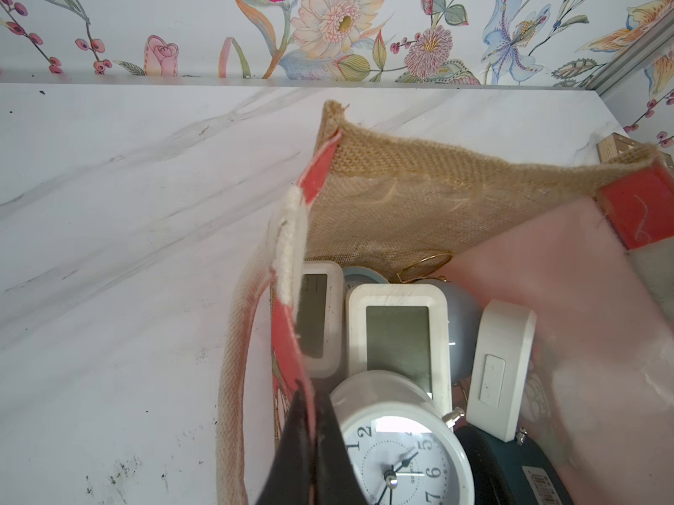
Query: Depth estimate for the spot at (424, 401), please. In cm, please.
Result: 16.0
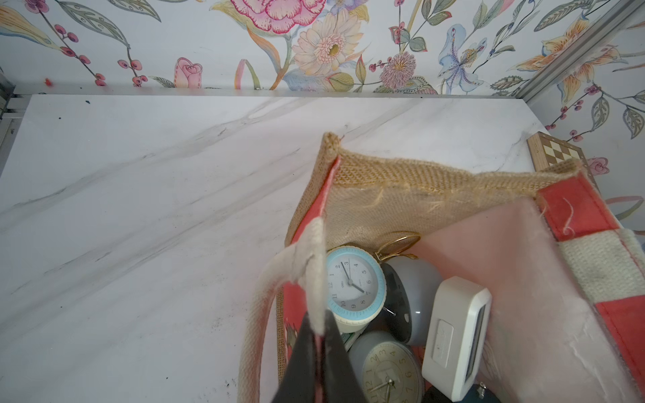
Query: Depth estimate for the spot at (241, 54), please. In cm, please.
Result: 40.6
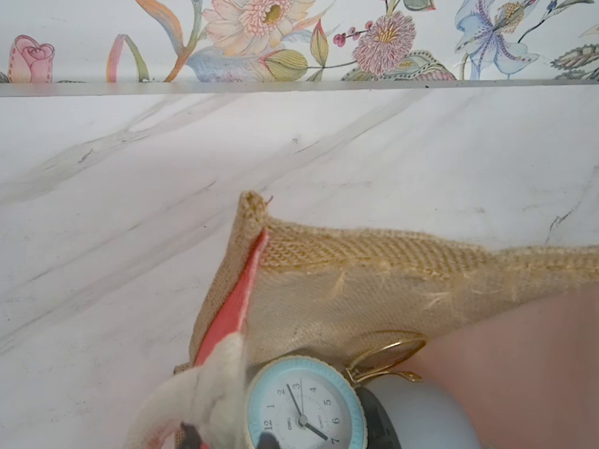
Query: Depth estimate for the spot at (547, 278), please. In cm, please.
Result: 17.8
